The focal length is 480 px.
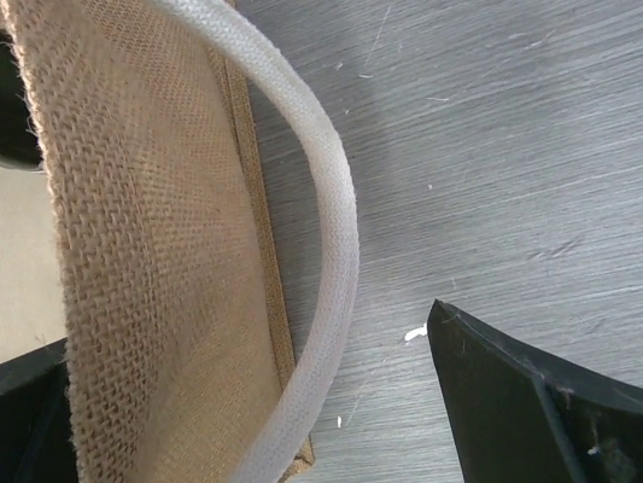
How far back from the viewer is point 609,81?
280 mm

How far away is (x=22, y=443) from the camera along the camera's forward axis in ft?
0.246

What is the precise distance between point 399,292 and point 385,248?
0.031 metres

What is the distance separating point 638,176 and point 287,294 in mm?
225

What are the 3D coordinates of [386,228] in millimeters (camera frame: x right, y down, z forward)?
(42, -8, 313)

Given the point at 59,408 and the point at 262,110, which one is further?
the point at 262,110

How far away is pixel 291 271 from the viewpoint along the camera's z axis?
0.328 m

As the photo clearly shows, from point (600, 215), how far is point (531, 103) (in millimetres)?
78

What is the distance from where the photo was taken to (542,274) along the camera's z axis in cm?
29.7

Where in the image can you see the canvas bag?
[148,263]

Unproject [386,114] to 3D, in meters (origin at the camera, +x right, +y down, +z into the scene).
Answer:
(0.041, -0.080, 0.305)

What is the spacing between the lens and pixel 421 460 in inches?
12.73

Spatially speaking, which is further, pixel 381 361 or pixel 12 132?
pixel 381 361

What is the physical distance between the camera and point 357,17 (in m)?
0.303

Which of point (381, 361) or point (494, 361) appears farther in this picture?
point (381, 361)

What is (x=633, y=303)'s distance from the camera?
289 mm

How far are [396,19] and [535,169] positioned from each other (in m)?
0.125

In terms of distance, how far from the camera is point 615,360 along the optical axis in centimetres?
29.4
